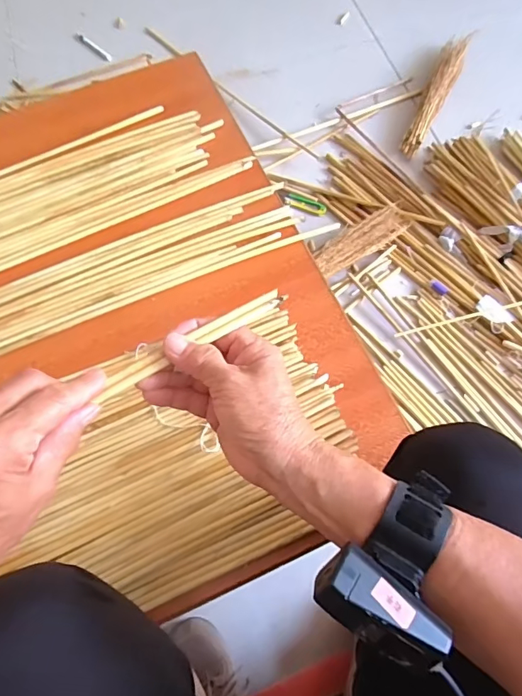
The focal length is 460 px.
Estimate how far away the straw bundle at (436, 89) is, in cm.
96.6
